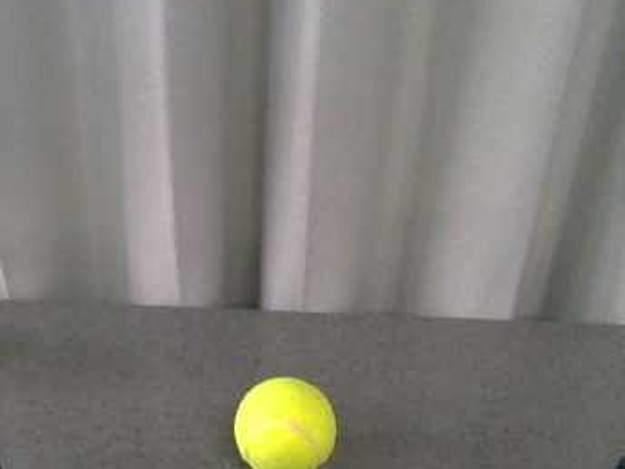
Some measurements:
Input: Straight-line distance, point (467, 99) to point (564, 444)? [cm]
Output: 28.5 cm
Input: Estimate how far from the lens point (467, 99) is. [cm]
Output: 62.8 cm
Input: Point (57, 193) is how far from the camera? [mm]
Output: 654 mm
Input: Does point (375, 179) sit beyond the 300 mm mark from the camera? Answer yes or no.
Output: Yes
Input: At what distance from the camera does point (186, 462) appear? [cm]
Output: 48.6 cm
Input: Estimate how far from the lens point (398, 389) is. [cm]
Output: 59.0 cm
